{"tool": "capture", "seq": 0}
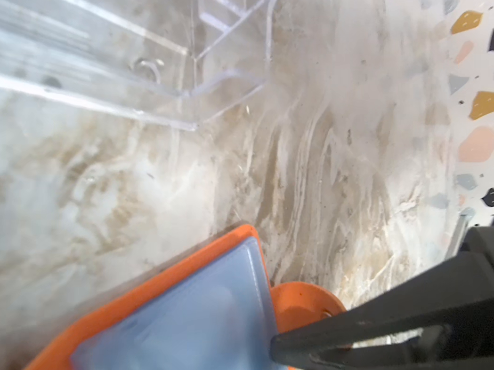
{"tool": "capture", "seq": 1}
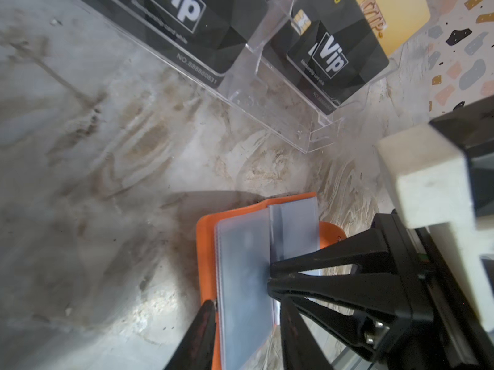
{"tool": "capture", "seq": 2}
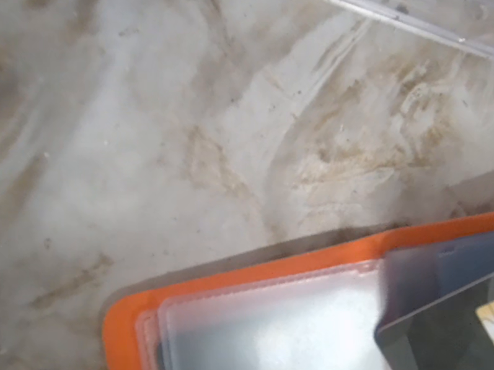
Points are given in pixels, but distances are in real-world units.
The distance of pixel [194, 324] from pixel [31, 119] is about 2.1 inches.
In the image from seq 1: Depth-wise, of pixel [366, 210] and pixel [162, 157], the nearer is pixel [162, 157].
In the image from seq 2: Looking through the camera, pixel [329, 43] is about 4.5 inches away.
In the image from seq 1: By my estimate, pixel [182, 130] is 5.3 inches from the camera.
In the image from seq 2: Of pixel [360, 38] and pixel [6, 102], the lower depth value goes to pixel [6, 102].
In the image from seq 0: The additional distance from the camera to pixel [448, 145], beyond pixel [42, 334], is 15.7 inches.
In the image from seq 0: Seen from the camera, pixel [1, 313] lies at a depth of 2.6 inches.
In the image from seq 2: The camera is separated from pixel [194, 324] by 3.6 inches.
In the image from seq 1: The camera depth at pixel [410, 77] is 16.8 inches.
